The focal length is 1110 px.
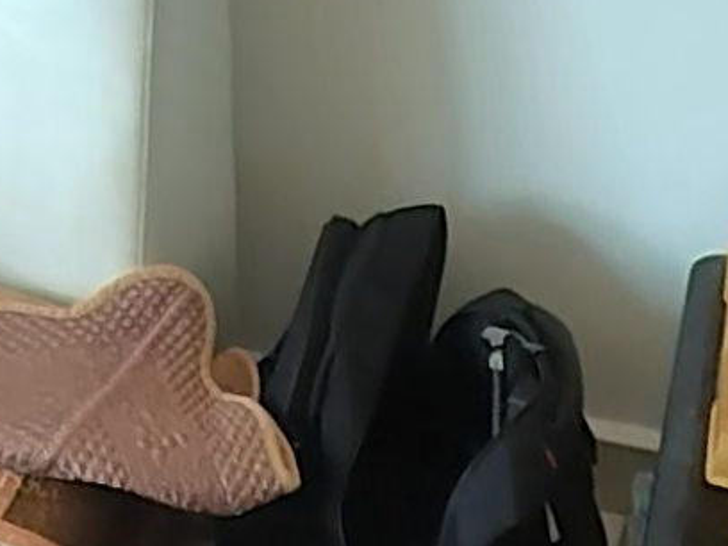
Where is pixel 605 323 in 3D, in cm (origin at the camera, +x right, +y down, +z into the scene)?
(22.0, 4.8, 104.0)

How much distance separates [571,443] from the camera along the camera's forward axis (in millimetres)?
738

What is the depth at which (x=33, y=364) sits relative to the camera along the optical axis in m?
0.770

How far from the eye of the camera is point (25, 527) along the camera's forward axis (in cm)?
69.2

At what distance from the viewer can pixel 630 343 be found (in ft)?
3.449

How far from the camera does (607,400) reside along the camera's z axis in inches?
43.42

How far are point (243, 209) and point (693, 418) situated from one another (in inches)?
28.06

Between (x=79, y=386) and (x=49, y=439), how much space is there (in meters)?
0.063

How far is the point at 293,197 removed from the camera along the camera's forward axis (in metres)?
1.294

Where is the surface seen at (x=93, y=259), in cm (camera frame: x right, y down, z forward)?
(-21.0, -1.1, 84.8)

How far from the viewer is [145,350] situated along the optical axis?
803mm

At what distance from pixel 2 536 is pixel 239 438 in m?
0.174

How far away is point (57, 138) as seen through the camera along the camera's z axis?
0.801m

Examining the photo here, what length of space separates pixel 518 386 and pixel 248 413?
18.9cm

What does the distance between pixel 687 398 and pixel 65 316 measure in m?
0.430

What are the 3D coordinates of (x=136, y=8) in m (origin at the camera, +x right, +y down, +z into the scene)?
(-0.154, -0.177, 0.753)

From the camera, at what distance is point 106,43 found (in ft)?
2.484
